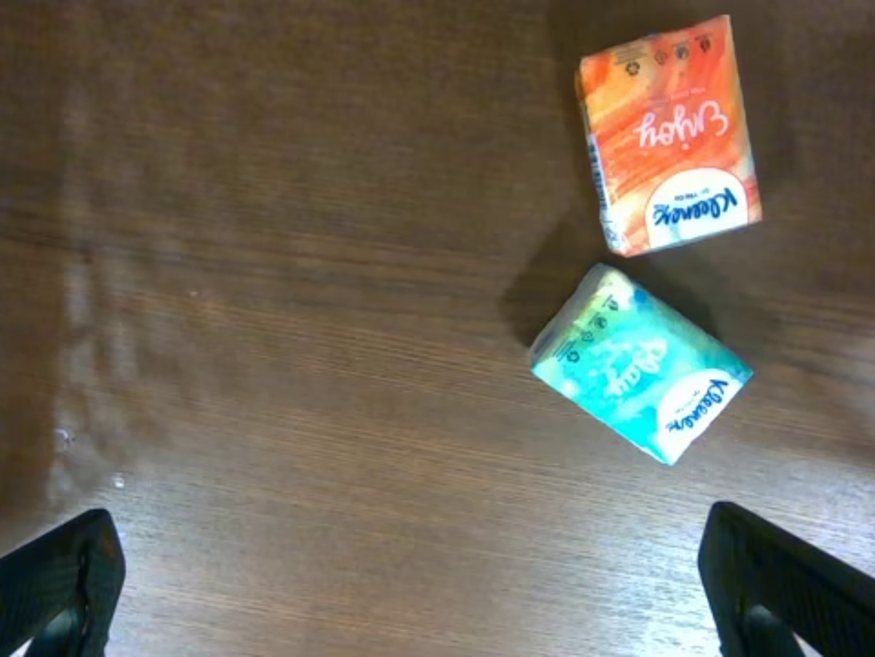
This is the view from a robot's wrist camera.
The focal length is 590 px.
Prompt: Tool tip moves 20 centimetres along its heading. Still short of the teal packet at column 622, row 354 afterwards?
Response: no

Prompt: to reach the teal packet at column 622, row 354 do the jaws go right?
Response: yes

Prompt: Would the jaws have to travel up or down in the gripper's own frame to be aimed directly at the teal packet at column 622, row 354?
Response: down

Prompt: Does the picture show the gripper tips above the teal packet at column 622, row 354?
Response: no

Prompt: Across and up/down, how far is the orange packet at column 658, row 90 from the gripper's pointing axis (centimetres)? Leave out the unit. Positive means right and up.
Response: [8.7, 5.7]

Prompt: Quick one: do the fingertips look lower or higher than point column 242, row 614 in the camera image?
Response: higher

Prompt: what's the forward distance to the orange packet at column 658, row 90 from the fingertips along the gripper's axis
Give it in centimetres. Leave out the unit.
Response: 15.6

